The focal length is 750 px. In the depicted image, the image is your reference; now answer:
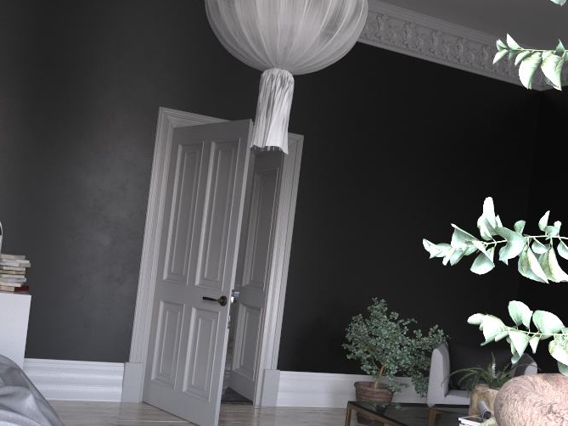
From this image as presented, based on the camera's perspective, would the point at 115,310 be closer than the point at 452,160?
Yes

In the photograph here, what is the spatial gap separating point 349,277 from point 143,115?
248 cm

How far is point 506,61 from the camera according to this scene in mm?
8072

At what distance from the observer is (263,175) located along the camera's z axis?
7476 millimetres

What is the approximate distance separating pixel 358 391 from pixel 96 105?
331 cm

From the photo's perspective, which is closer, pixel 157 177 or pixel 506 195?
pixel 157 177

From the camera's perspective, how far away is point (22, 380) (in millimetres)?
3472

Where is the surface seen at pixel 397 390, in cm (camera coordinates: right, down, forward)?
(97, 152, 636)

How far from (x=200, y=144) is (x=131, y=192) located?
2.41 feet

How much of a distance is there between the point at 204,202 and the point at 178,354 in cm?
125

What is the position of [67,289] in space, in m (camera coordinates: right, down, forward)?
(-1.78, 0.63, 6.14)

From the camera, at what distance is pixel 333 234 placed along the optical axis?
7209mm

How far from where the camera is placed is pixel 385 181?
24.5 feet

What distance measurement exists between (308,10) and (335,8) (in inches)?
5.2

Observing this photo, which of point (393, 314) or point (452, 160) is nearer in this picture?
point (393, 314)

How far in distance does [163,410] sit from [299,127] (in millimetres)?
2833

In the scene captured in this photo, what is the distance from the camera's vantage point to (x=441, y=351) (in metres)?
5.97

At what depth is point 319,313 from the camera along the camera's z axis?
23.4 feet

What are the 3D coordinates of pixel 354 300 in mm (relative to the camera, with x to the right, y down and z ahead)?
(687, 857, 7301)

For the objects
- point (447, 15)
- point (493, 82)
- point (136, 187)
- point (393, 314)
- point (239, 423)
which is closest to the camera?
point (239, 423)

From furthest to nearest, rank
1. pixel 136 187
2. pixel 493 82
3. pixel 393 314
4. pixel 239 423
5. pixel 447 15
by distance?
pixel 493 82 → pixel 447 15 → pixel 393 314 → pixel 136 187 → pixel 239 423

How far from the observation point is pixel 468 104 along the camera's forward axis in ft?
25.9

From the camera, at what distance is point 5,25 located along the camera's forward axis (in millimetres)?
5975
